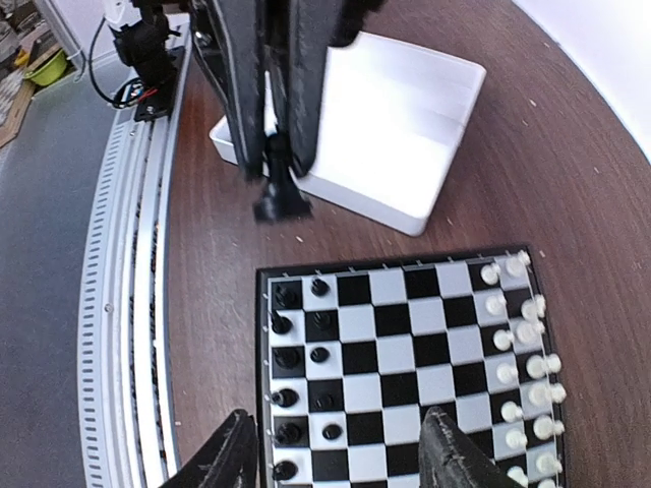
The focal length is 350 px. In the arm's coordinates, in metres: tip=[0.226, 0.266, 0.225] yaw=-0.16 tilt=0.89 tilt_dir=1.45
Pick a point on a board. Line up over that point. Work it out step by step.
Board: at (421, 332)
Going straight down, the gripper lands at: (346, 412)
Gap right in the picture ≈ 0.068 m
Gap up in the picture ≈ 0.067 m
Picture right, in the arm's axes = (cos(yaw), sin(yaw)) = (cos(-0.16), sin(-0.16)) = (0.987, -0.159)
Picture up, in the arm's axes = (-sin(yaw), cos(yaw)) = (0.159, 0.987)
Move = gap right × picture right + gap up × picture up = 0.068 × (0.987, -0.159) + 0.067 × (0.159, 0.987) = (0.078, 0.055) m
New position = tip + move = (0.226, 0.266) + (0.078, 0.055) = (0.304, 0.321) m
Length of the move = √(0.078² + 0.055²) = 0.095 m
Lined up to begin with (within 0.02 m)? 0.095 ≥ 0.02, so no
